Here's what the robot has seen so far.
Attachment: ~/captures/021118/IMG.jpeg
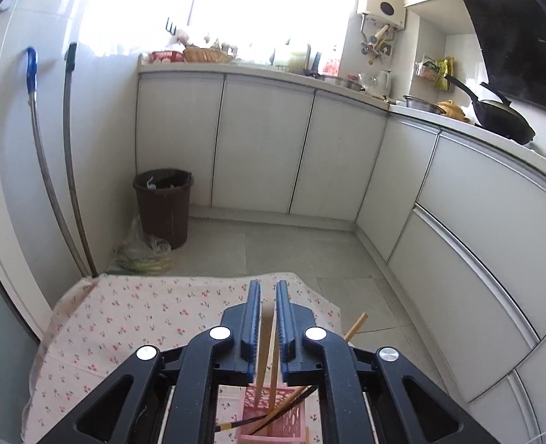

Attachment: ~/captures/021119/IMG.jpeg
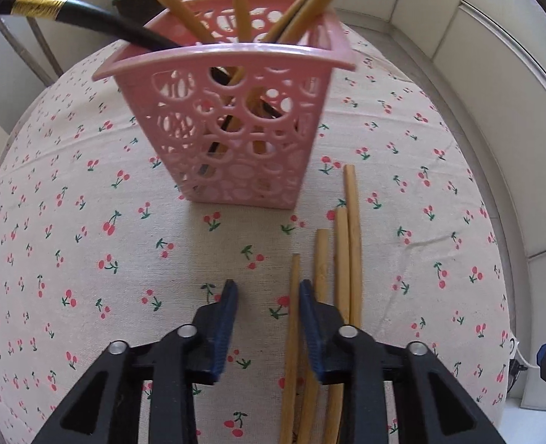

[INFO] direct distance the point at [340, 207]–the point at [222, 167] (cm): 7.4
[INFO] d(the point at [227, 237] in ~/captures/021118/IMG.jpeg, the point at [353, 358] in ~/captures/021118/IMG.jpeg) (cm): 110.0
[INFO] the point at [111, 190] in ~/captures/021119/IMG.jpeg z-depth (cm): 14.1
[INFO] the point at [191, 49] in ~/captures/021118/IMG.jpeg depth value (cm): 86.0
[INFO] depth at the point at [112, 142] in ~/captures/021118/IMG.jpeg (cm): 72.6
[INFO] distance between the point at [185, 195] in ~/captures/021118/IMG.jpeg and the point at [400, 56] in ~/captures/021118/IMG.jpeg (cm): 166.1
